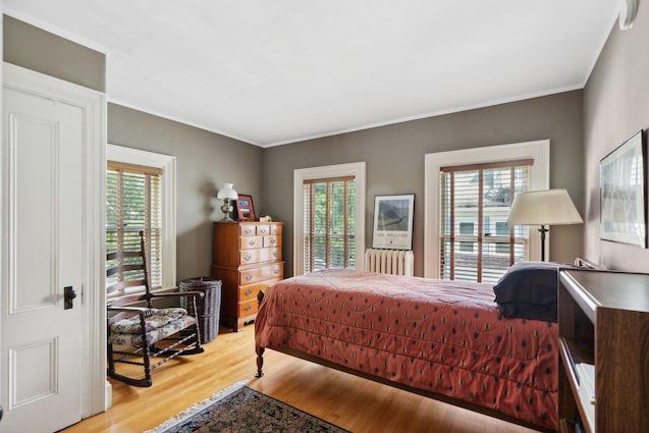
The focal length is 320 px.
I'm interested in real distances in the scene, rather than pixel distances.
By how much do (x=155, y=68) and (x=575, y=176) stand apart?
380 cm

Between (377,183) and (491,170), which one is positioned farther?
(377,183)

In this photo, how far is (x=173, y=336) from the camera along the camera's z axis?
3585 millimetres

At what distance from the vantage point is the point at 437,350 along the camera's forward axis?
1937mm

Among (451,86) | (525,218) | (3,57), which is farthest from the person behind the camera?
(451,86)

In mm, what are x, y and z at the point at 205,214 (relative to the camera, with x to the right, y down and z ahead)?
(-1580, -28, 4214)

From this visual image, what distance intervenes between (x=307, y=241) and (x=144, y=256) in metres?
2.18

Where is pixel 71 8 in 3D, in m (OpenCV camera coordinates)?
(-1.47, -1.21, 1.85)

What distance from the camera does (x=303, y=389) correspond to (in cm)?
254

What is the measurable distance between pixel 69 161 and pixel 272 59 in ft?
5.14

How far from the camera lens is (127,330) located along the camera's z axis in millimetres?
2604

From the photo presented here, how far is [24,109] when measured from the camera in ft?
6.23

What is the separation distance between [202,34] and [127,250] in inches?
97.0

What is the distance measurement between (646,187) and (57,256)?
332cm

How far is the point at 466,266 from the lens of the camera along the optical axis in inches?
137

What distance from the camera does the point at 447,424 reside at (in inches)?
82.5

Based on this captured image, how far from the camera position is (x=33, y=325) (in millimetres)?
1947

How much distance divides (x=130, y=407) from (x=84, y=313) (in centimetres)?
77

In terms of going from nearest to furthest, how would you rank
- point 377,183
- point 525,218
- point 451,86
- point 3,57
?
point 3,57, point 525,218, point 451,86, point 377,183

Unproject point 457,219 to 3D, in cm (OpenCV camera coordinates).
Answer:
(149, 3, 354)

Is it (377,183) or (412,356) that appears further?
(377,183)

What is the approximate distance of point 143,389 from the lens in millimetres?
2540

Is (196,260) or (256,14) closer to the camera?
(256,14)
